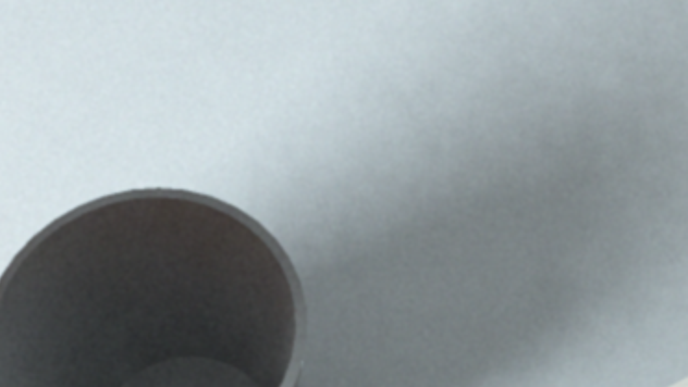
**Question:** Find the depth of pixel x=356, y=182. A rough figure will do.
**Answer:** It's about 55 cm away.

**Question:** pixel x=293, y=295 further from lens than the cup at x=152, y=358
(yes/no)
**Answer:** No

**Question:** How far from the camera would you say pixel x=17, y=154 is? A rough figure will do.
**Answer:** About 57 cm.

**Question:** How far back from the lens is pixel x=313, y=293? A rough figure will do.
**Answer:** Depth: 53 cm.

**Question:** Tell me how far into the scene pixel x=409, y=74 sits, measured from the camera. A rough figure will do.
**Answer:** 57 cm.

